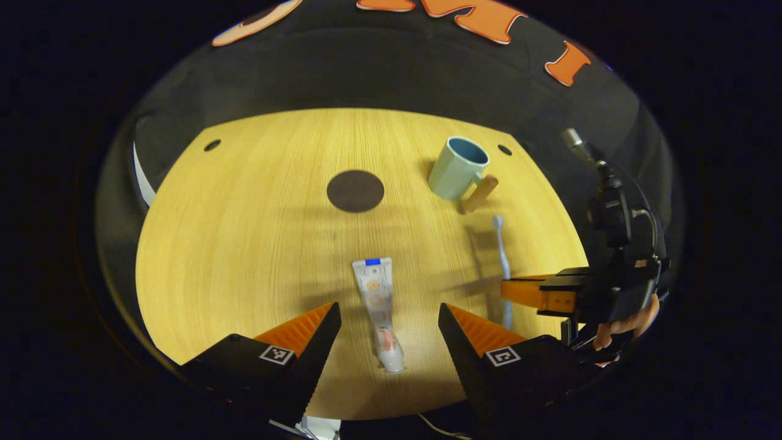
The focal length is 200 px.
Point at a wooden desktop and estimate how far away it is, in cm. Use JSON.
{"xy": [256, 245], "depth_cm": 23.0}
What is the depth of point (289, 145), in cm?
34.4
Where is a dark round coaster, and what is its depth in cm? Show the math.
Pixel: (355, 190)
Opposite edges: (326, 191), (384, 191)
Apparent size = 384 - 326 = 58 px
Physical size ≈ 9.6 cm
Depth = focal length * physical size / apparent size = 200 * 9.6 / 58 = 33.1 cm
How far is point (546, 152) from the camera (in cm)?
60.2
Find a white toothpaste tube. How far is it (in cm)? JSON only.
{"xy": [378, 311], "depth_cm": 21.0}
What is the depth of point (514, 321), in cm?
24.1
